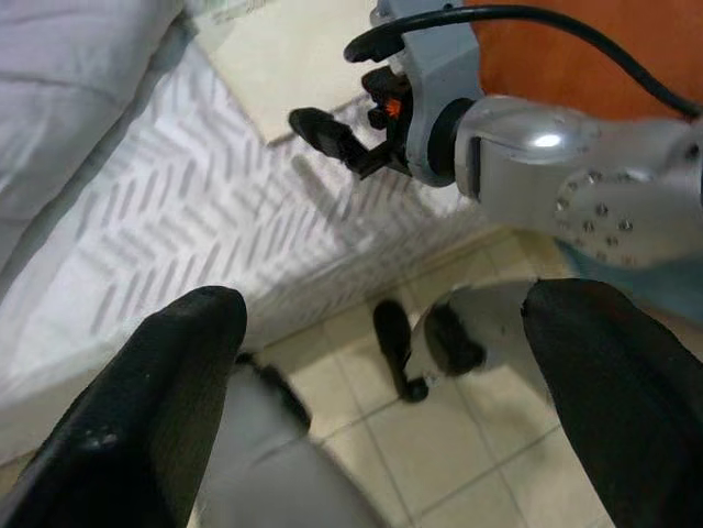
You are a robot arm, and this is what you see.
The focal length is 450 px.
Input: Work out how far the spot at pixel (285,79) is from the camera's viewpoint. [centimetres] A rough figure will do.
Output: 38 cm
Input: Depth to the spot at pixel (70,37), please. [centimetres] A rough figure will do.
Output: 29 cm
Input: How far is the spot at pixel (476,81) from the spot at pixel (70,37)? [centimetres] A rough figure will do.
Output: 27 cm
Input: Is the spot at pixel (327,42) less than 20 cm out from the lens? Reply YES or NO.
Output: NO
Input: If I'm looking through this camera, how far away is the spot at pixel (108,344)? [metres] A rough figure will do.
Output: 0.34 m
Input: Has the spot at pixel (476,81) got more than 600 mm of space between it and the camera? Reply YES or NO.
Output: NO
